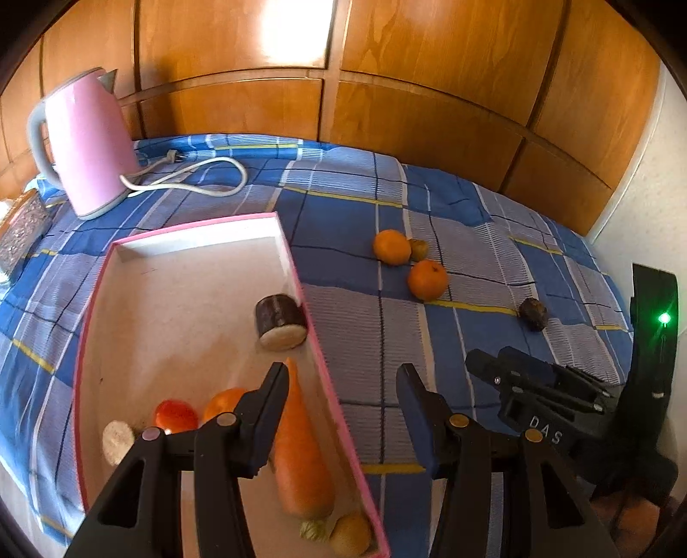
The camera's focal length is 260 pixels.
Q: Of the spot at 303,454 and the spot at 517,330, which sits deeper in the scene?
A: the spot at 517,330
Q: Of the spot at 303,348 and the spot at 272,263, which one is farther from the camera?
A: the spot at 272,263
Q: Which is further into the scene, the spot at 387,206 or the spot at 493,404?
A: the spot at 387,206
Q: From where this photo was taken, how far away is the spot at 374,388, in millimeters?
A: 186 mm
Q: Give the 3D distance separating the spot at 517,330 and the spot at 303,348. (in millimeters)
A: 230 mm
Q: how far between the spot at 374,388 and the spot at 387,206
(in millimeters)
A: 247 mm
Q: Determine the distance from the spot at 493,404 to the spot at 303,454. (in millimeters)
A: 162 mm
